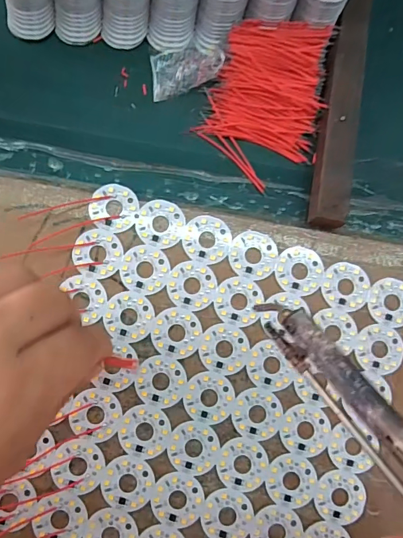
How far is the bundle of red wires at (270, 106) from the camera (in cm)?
26.2
